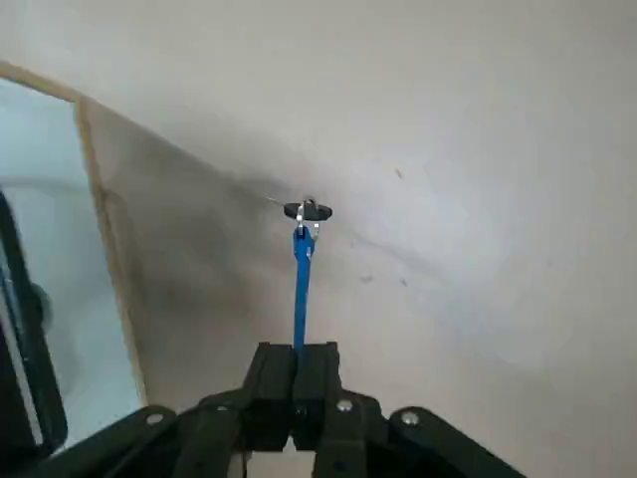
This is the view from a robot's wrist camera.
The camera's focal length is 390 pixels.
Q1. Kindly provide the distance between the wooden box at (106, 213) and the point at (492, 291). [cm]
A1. Approximately 37.7 cm.

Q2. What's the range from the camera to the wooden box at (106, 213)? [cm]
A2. Approximately 36.4 cm.

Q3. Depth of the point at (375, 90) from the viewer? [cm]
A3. Approximately 34.7 cm.

